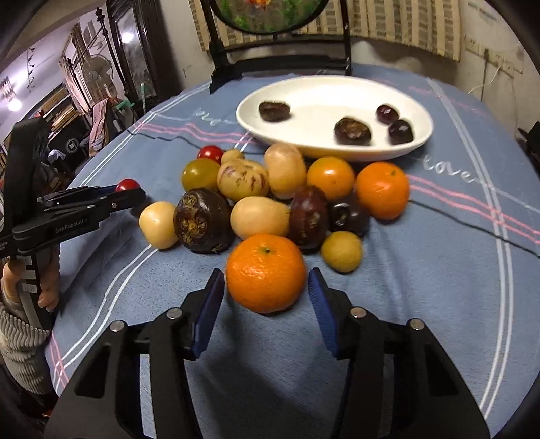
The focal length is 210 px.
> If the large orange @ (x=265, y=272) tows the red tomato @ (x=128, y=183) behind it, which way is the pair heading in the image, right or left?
right
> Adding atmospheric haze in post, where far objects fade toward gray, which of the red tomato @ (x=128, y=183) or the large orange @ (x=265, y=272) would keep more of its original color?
the large orange
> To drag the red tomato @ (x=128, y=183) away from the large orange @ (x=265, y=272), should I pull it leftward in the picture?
yes
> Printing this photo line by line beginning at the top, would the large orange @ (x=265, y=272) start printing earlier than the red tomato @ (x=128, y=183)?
no
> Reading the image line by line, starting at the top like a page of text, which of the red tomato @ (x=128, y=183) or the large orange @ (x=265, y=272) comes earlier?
the red tomato
